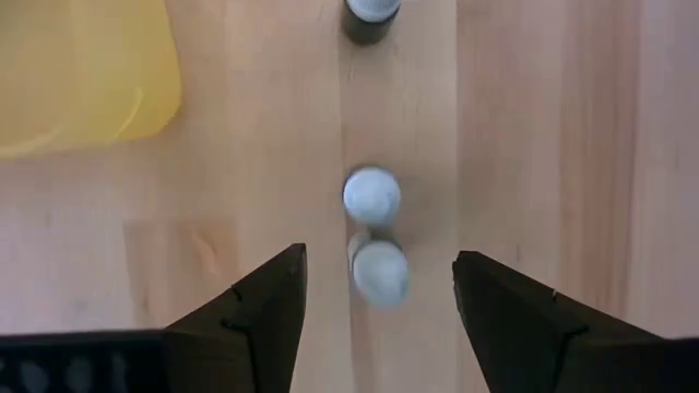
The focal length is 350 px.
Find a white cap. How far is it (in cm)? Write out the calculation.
Position in the image: (372, 190)
Endpoints: (371, 167), (371, 226)
Size in pixels = 226 − 167 = 59 px
Actual size ≈ 2.0 cm
Distance from the camera = focal length × actual size ÷ size in pixels = 350 × 2.0 ÷ 59 = 11.9 cm
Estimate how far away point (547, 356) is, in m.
0.064
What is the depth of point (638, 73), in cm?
14.5
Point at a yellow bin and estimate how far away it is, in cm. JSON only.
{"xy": [55, 47], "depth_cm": 12.7}
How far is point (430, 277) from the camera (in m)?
0.151
